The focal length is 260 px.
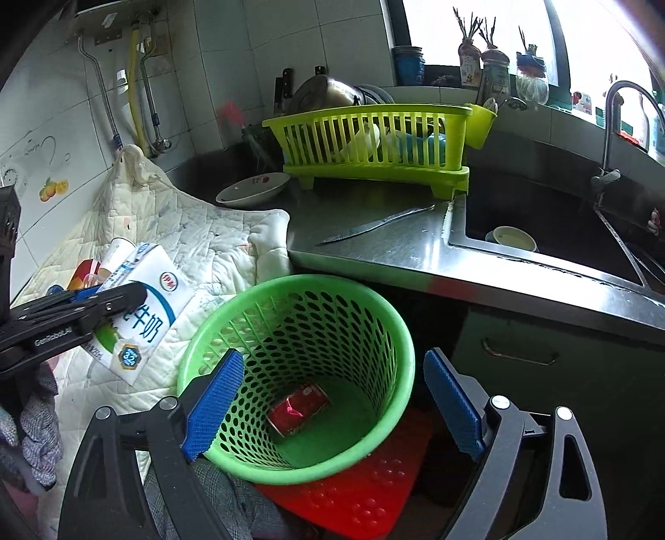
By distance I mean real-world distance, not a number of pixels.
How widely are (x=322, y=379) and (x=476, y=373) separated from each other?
0.927 feet

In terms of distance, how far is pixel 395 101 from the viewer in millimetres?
578

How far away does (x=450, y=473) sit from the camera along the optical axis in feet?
1.056

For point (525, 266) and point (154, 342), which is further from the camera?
point (525, 266)

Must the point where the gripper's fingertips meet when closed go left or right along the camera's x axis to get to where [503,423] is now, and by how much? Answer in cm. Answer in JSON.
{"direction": "right", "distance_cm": 5.3}

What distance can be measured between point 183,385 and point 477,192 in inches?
30.70

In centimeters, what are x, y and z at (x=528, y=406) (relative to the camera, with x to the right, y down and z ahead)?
(34.4, 21.7, 30.7)

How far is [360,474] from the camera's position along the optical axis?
13.33 inches

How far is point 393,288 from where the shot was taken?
1.084 ft

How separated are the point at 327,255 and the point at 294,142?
0.975 ft

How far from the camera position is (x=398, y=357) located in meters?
0.253

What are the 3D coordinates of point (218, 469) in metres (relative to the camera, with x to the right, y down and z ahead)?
(-0.169, 0.279, 0.278)

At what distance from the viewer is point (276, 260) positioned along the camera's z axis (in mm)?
360

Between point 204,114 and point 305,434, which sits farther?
point 204,114

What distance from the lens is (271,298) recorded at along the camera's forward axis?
363mm

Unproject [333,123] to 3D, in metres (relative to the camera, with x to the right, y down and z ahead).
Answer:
(0.003, -0.296, 0.410)

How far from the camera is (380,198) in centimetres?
45.9

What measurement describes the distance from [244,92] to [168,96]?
266 mm

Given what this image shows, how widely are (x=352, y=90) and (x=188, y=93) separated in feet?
1.878

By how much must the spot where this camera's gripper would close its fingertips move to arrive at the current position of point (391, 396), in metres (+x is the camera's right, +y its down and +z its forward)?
(0.056, 0.073, 0.094)

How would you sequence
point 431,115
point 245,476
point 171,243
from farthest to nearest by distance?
1. point 171,243
2. point 431,115
3. point 245,476

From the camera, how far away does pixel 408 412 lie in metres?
0.409

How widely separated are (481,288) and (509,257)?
78mm

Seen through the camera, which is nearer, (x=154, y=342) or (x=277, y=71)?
(x=154, y=342)

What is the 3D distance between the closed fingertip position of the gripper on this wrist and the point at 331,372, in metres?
0.361

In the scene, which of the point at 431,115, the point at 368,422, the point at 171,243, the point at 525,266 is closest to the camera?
the point at 525,266

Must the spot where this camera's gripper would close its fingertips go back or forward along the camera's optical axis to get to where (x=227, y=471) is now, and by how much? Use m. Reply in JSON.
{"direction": "forward", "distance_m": 0.038}
